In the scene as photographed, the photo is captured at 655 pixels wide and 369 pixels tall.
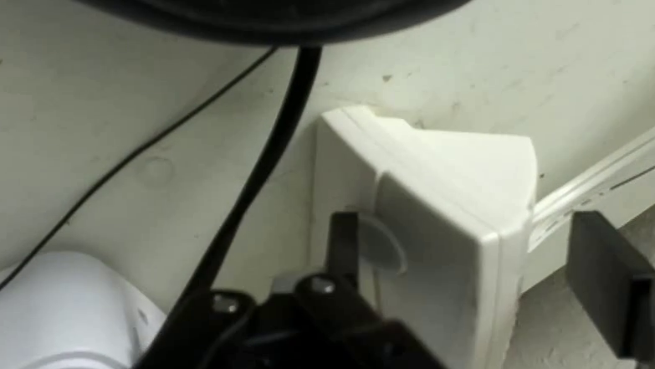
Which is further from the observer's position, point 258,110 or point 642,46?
point 642,46

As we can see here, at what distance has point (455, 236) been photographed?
149mm

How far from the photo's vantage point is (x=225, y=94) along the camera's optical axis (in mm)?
168

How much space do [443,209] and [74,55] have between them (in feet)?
0.32

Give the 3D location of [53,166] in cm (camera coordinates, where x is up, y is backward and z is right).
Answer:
(0.5, -16.1, -7.0)

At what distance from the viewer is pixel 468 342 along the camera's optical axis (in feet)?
0.52

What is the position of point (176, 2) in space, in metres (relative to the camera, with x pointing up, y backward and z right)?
(0.031, -0.106, -0.026)

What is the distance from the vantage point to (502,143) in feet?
0.61

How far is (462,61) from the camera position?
0.19 meters

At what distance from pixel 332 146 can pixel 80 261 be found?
76 millimetres

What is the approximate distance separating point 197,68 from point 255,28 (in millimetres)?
50

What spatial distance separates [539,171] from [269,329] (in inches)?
6.11

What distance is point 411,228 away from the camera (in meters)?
0.16

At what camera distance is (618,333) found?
13.5cm

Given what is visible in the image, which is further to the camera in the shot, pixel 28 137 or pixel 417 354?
pixel 28 137

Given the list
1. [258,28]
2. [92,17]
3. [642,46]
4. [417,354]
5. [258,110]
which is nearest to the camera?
[417,354]

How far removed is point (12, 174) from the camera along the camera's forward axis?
158mm

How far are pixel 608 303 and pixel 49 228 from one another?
5.66 inches

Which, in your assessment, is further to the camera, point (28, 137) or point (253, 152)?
point (253, 152)

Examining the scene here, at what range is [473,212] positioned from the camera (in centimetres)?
15.0

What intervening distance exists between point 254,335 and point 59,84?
80mm

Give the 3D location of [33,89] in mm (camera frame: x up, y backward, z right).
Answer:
(22, -149, -69)

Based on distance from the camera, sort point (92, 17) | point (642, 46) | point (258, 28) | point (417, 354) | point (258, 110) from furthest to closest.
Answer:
point (642, 46) → point (258, 110) → point (92, 17) → point (258, 28) → point (417, 354)
